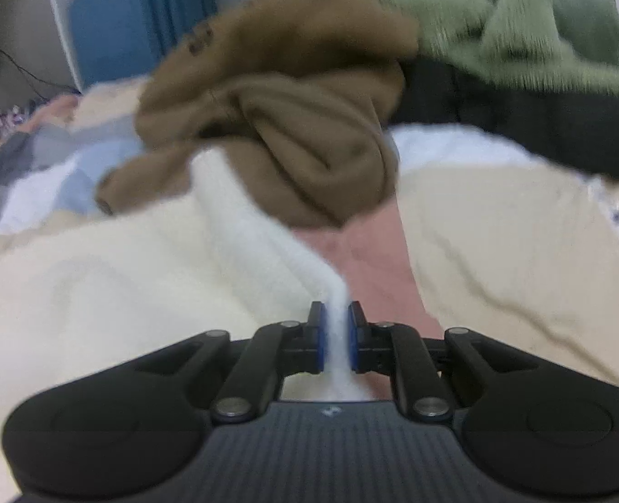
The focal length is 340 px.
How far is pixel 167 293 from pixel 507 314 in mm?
214

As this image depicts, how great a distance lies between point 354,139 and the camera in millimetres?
252

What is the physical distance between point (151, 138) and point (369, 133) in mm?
269

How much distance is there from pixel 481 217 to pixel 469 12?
0.304 m

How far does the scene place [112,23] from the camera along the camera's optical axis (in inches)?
40.27

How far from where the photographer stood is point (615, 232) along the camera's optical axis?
20.3cm

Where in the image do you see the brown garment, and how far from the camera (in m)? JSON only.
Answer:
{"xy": [281, 127], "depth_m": 0.286}

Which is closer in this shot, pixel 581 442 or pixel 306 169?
pixel 581 442

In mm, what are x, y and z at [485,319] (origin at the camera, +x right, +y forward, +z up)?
(113, 195, -46)

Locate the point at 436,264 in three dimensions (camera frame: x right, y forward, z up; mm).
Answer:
(89, 226, -10)

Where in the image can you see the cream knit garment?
(98, 288)

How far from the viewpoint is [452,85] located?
1.072ft

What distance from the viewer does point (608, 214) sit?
21.6 centimetres

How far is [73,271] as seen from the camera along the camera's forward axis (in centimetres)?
18.9

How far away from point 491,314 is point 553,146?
0.214 m

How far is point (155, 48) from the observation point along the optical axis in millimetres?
1178

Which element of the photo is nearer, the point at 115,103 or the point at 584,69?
the point at 584,69

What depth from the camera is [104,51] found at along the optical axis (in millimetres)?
1098

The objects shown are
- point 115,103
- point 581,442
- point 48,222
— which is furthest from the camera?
point 115,103
